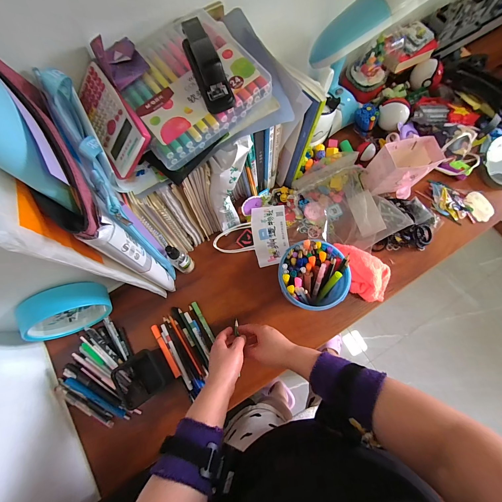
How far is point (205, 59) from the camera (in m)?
0.308
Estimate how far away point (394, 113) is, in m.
0.630
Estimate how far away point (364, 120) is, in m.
0.645
